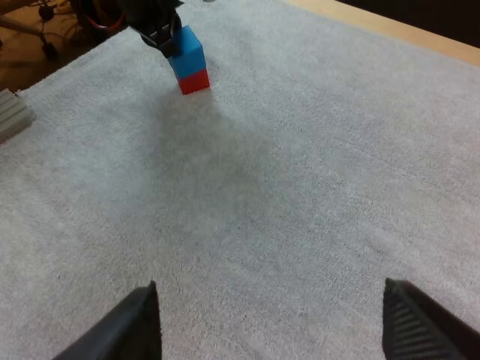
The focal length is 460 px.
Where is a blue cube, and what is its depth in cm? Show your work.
Location: (187, 63)
Opposite edges: (168, 60), (200, 44)
Apparent size = √((200 − 168)² + (60 − 44)²) = 36 px
Actual size ≈ 4.4 cm
Distance = focal length × actual size ÷ apparent size = 460 × 4.4 ÷ 36 = 56.2 cm
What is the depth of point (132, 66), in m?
0.678
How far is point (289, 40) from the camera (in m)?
0.665
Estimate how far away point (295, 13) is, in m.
0.707
